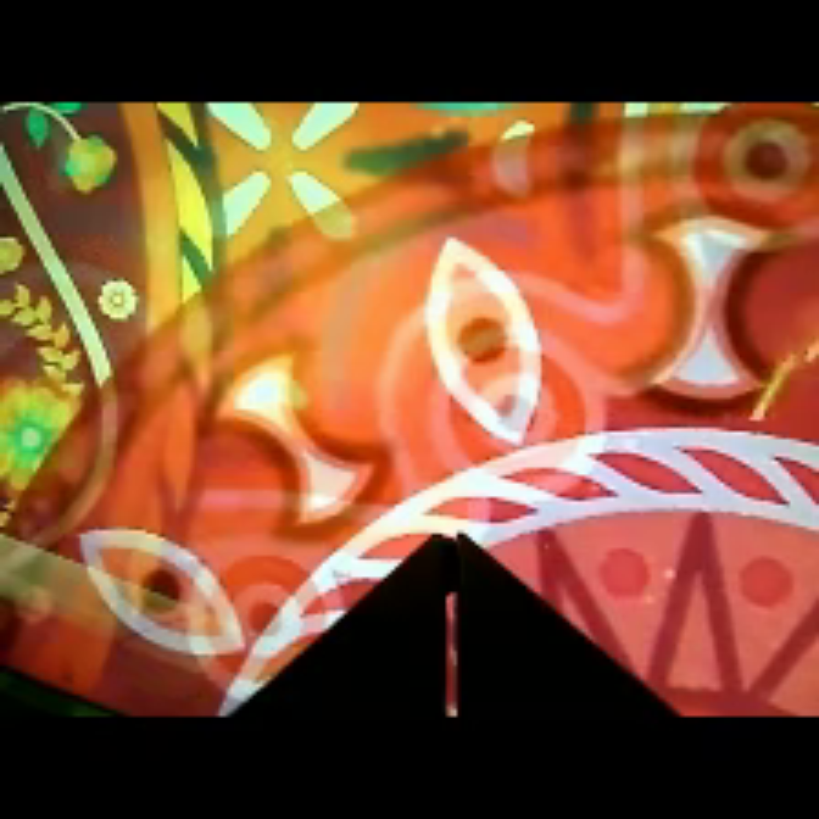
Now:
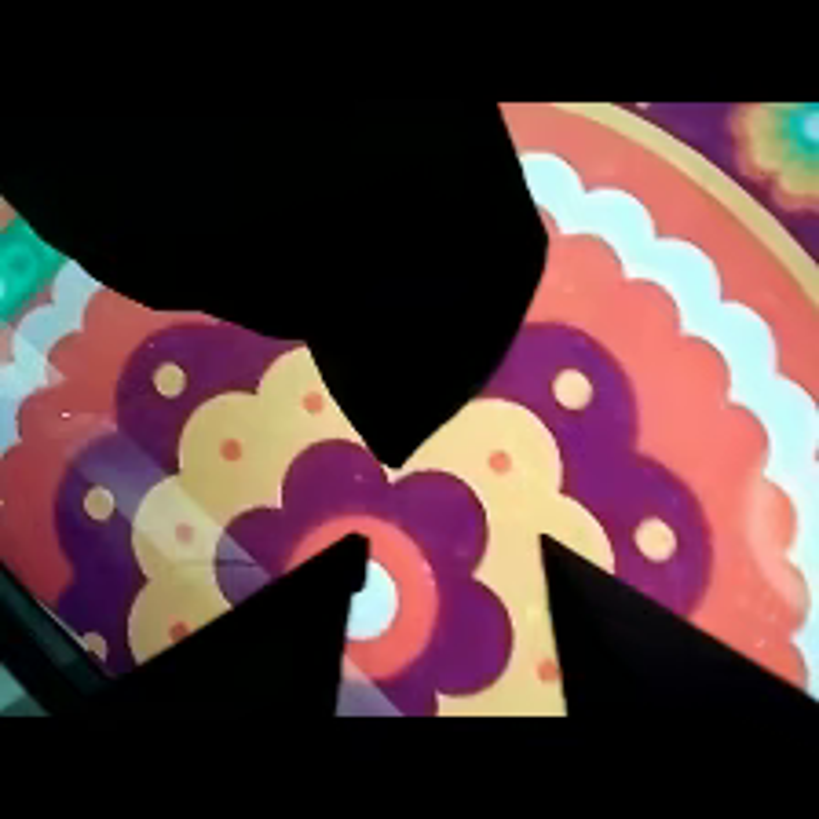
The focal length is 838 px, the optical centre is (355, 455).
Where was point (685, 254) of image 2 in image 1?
[335, 115]
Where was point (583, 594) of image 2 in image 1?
on the gripper
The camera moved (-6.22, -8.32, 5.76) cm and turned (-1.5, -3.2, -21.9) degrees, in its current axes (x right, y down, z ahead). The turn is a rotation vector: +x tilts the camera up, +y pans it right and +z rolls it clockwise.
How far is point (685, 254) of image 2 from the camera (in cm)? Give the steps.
In image 1: (335, 115)
Lens distortion: small
Corrected for the turn = (335, 115) rotated by (1.5, 3.2, 21.9) degrees = (515, 114)
Parallax in x = 515 − 685 = -170 px
Pixels from centre = 515 − 355 = 160 px
Depth = (focal length × move right − pixels from centre × move ahead) ÷ parallax = (838 × (-6.22) − 160 × 5.76) ÷ (-170) = (-5212.36 − 921.6) ÷ (-170) = -6133.96 ÷ (-170) = 36.1 cm
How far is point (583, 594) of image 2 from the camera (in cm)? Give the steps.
In image 1: it moves with the camera, so can't triangulate
Estimated depth ≈ 13.7 cm
